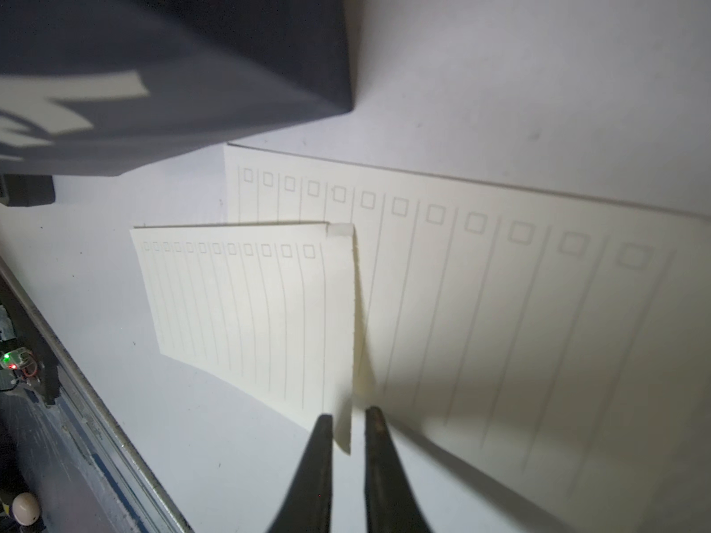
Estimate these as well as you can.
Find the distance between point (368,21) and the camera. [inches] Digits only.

2.9

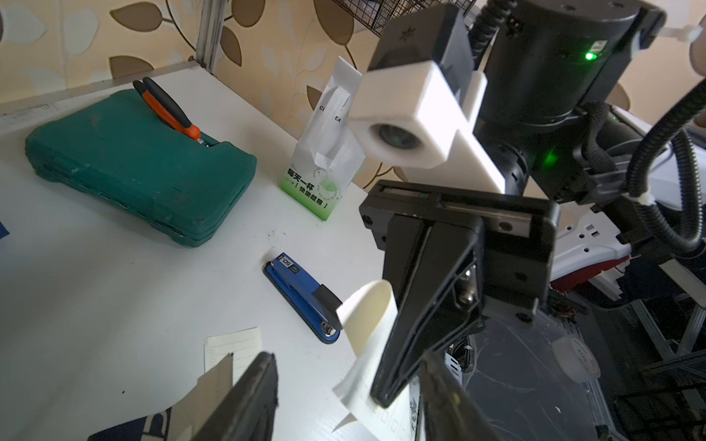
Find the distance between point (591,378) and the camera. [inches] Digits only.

27.4

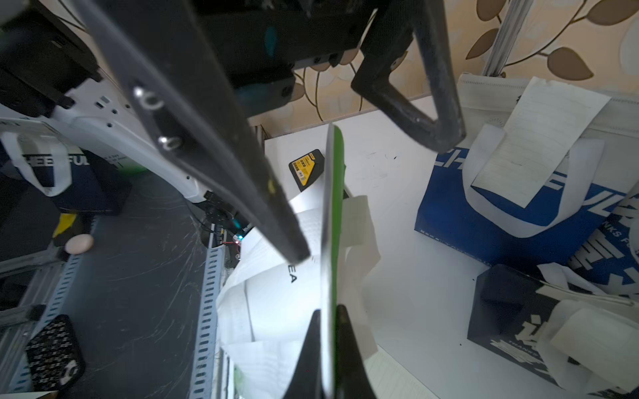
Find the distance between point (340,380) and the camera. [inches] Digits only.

2.4

